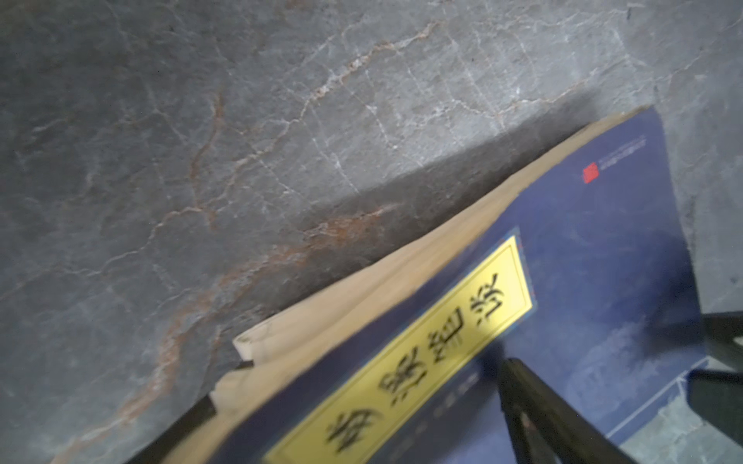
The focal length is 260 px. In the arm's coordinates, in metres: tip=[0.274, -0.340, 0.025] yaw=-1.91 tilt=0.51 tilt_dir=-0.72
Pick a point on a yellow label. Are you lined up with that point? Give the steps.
Yellow label: pixel (414, 372)
Spot straight below the gripper: (374, 379)
Error right in the image ~ 0.010 m
Error up in the image ~ 0.009 m
Image right, in the arm's axes = (cos(yaw), sin(yaw)) = (cos(-1.91), sin(-1.91)) = (-0.333, -0.943)
Image up, in the arm's axes = (-sin(yaw), cos(yaw)) = (0.943, -0.333)
Move = error right * image right + error up * image up = 0.010 * (-0.333, -0.943) + 0.009 * (0.943, -0.333) = (0.005, -0.012) m
Target = tip + move = (0.274, -0.340) + (0.005, -0.012) = (0.279, -0.352) m
Distance to move = sqrt(0.005**2 + (-0.012)**2) = 0.013 m
Lined up (within 0.02 m)? 0.013 < 0.02, so yes
